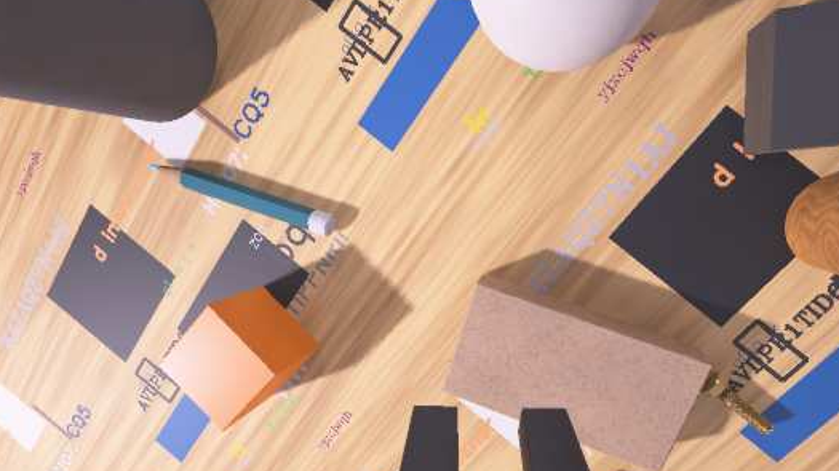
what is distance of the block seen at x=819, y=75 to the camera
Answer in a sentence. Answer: From the viewpoint of this photo, the block seen at x=819, y=75 is 16.4 centimetres away.
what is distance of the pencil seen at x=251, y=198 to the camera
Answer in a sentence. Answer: From the viewpoint of this photo, the pencil seen at x=251, y=198 is 23.4 centimetres away.
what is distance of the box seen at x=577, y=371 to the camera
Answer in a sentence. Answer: From the viewpoint of this photo, the box seen at x=577, y=371 is 20.5 centimetres away.
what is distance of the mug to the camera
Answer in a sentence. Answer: From the viewpoint of this photo, the mug is 17.1 centimetres away.
